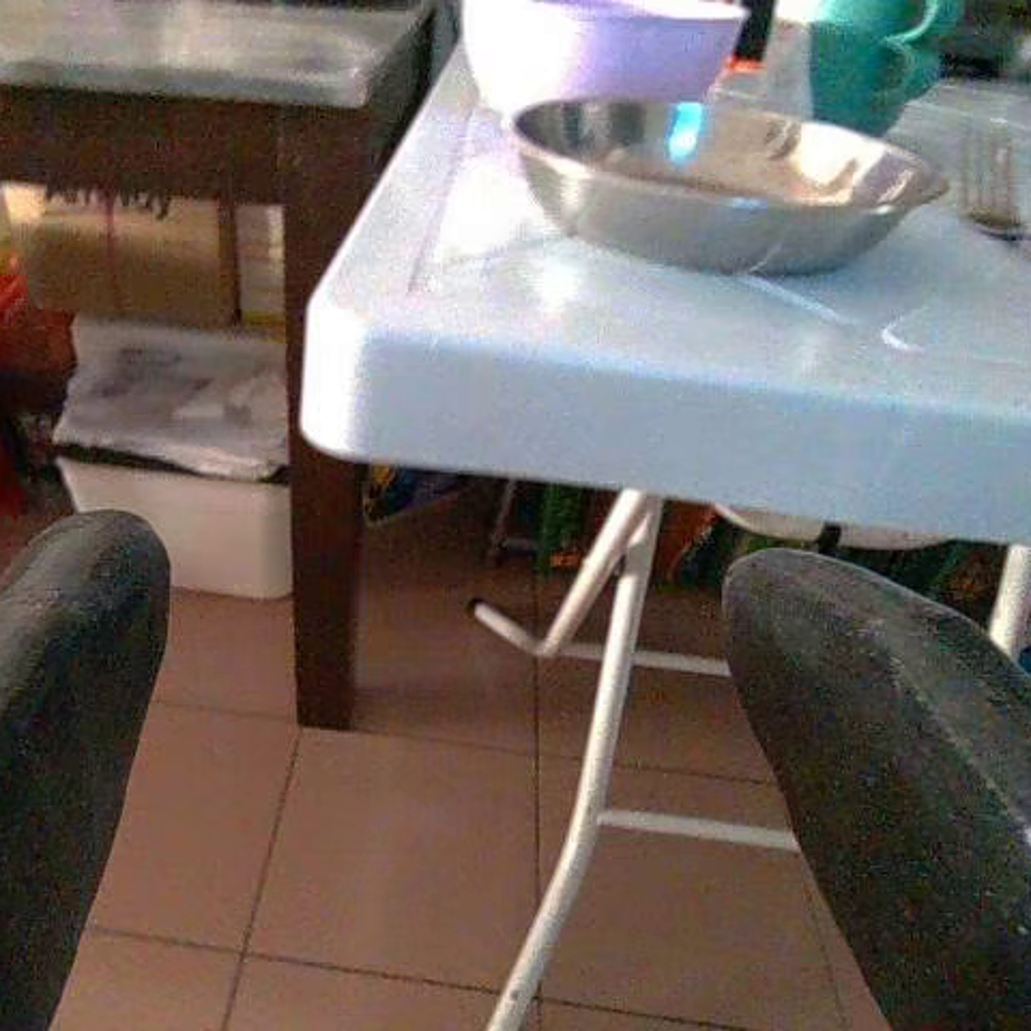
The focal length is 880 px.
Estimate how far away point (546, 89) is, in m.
0.413
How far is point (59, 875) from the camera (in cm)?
7.0
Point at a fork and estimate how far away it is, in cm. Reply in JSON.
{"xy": [986, 198], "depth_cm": 37.2}
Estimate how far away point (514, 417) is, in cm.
24.3
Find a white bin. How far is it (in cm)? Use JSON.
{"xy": [248, 548], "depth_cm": 111.3}
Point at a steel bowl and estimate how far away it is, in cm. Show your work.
Location: (615, 192)
Edges: (526, 176), (935, 199)
Size in pixels = sqrt((935 - 526)^2 + (199 - 176)^2) = 410 px
Physical size ≈ 13.7 cm
Depth = focal length * physical size / size in pixels = 880 * 13.7 / 410 = 29.4 cm
